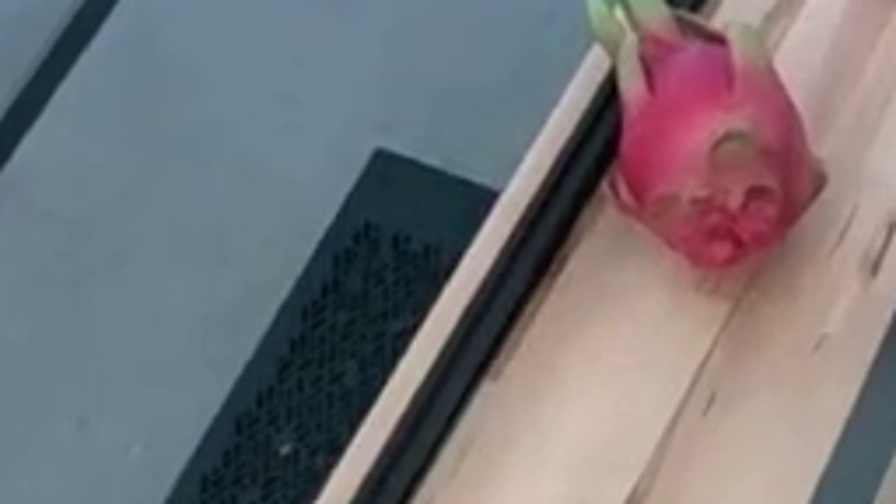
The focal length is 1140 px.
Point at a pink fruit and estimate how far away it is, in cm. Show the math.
Location: (712, 180)
Endpoints: (621, 137), (768, 64)
Size in the image = √((768 − 621)² + (137 − 64)²) = 164 px
Real size ≈ 7.3 cm
Distance from the camera = focal length × real size / size in the image = 1140 × 7.3 / 164 = 50.7 cm
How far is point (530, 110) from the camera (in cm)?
169.9
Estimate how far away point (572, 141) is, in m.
0.609
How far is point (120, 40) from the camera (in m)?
2.009
